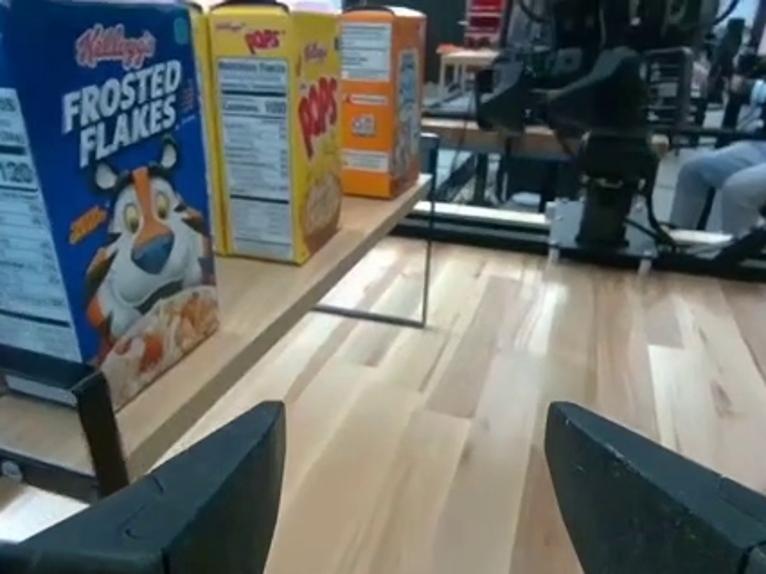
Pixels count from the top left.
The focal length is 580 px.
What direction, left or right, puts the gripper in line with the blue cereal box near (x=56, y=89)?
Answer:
Left for the blue cereal box near (x=56, y=89).
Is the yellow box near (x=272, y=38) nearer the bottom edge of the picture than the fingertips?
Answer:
No.
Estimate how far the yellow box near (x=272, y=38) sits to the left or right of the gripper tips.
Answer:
Probably 2.2 in to the left.
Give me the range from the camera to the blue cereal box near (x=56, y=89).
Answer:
Looks like 5.9 in.
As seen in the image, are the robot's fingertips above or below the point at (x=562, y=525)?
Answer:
The robot's fingertips appear above the point at (x=562, y=525) in the image.
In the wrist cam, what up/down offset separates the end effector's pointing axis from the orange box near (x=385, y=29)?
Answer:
Move 4.3 in up.
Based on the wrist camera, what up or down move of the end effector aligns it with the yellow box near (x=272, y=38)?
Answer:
About 3.5 in up.
